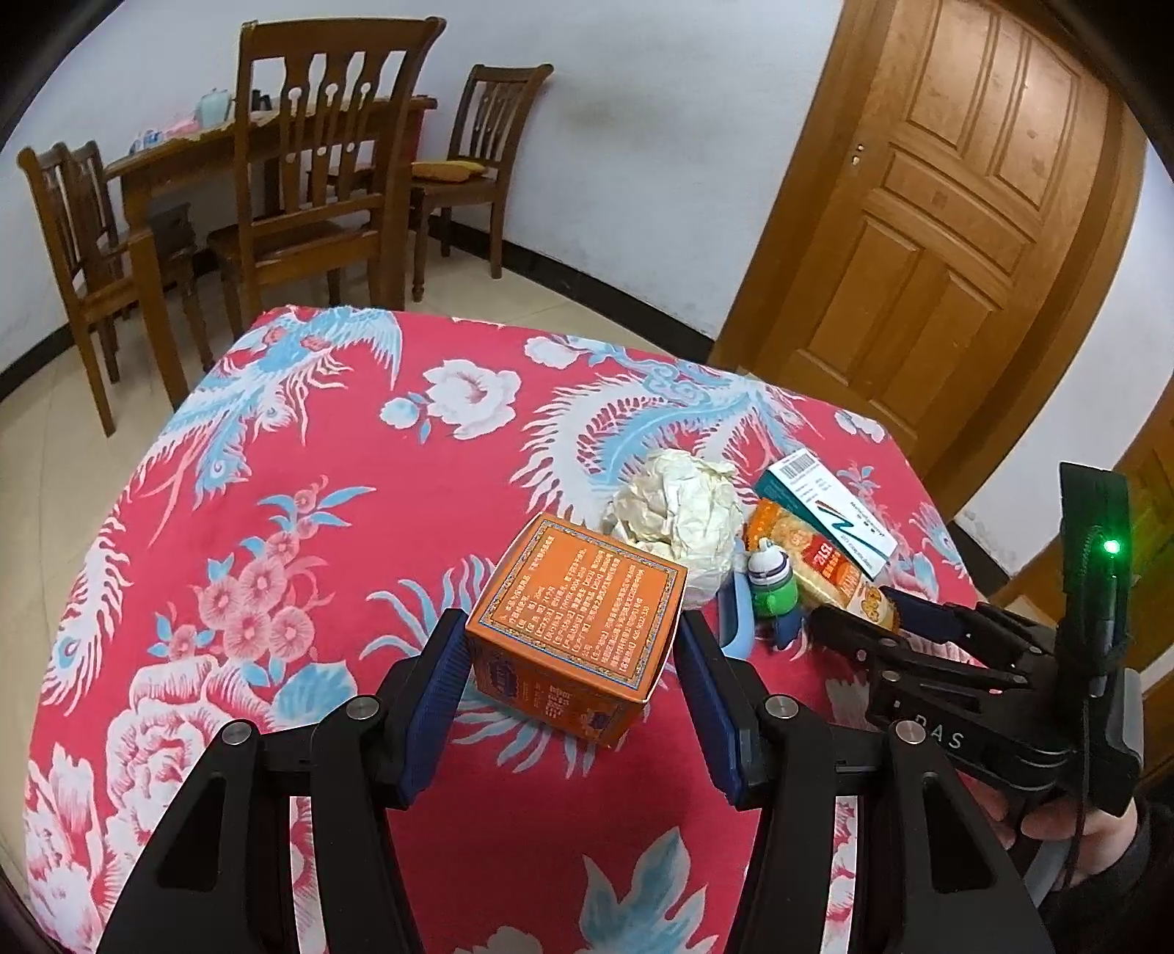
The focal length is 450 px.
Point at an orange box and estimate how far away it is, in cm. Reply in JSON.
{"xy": [572, 624], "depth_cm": 11.0}
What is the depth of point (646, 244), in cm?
133.9
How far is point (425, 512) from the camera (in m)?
0.194
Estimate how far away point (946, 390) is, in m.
1.080
